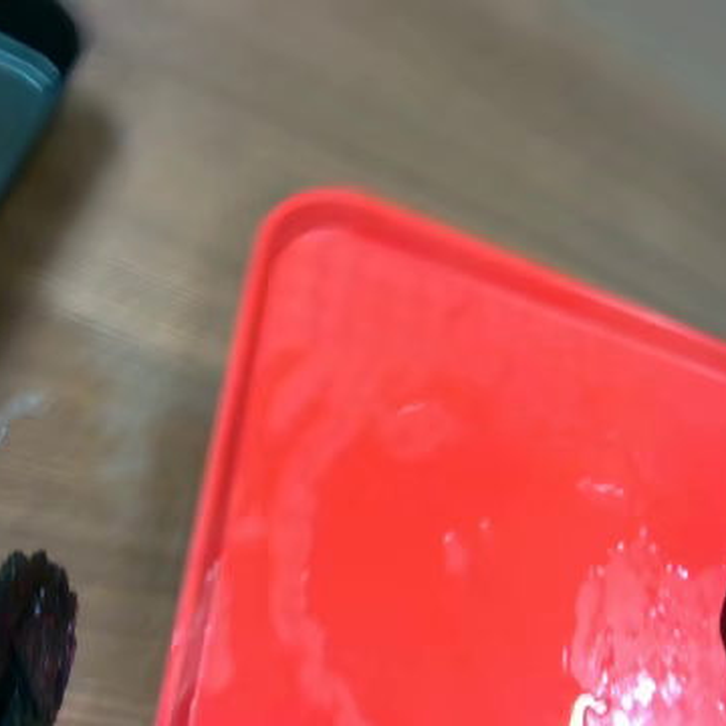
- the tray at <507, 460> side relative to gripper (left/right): right
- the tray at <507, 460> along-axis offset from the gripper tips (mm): 192
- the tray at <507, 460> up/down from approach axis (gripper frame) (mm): 108 down
